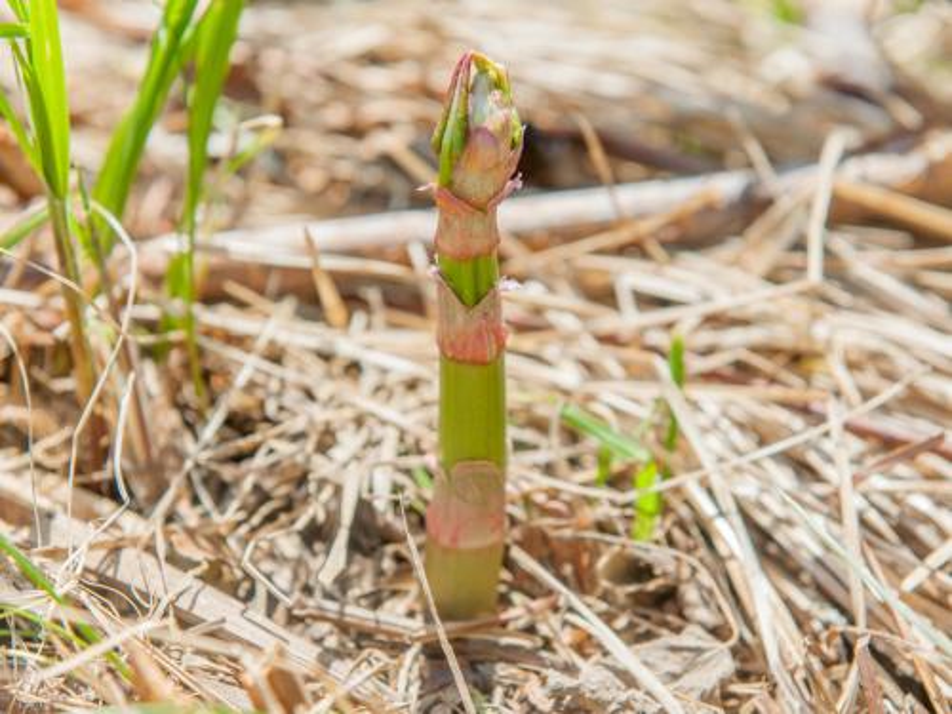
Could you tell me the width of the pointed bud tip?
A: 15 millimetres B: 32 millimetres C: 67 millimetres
A
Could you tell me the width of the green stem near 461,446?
13 millimetres
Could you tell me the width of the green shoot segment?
13 millimetres
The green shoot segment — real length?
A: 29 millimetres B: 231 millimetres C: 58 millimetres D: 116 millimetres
D
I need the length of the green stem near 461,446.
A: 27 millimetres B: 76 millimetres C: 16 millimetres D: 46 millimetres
B
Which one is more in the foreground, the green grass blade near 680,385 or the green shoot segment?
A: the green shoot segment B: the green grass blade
A
